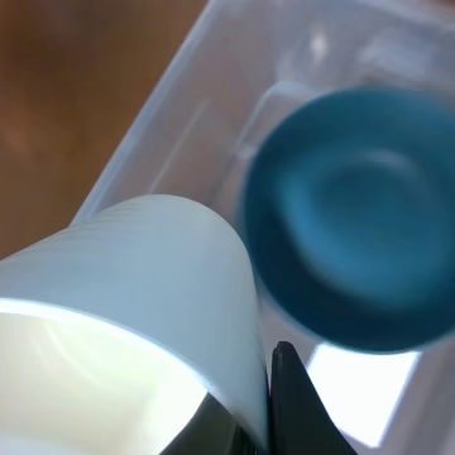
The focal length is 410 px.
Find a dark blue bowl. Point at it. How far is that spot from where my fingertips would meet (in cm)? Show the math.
Where the fingertips would meet: at (258, 376), depth ≈ 9.5 cm
Dark blue bowl: at (377, 202), depth ≈ 31.6 cm
Ahead = object depth − fingertip depth = 31.6 − 9.5 = 22.1 cm
Right of the fingertips ≈ 9.1 cm
Down from the fingertips ≈ -5.2 cm
Distance = √(ahead² + right² + down²) = √(22.1² + 9.1² + (-5.2)²) = 24.5 cm
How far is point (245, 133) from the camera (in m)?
0.37
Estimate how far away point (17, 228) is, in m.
0.38
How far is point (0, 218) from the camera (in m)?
0.38
